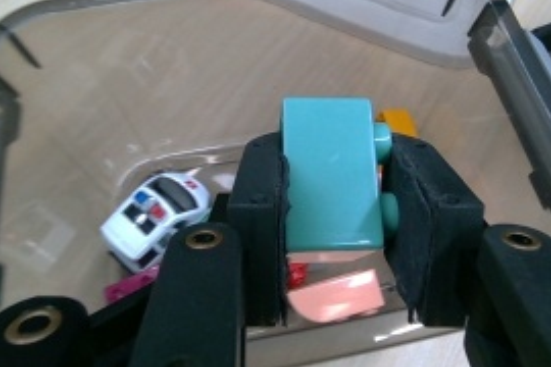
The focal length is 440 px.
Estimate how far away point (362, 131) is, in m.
0.10
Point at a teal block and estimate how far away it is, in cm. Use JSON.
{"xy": [329, 133], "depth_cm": 10.1}
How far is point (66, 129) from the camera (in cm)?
23.8
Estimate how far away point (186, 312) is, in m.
0.06
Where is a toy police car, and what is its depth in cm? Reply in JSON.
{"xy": [166, 204], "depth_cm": 24.6}
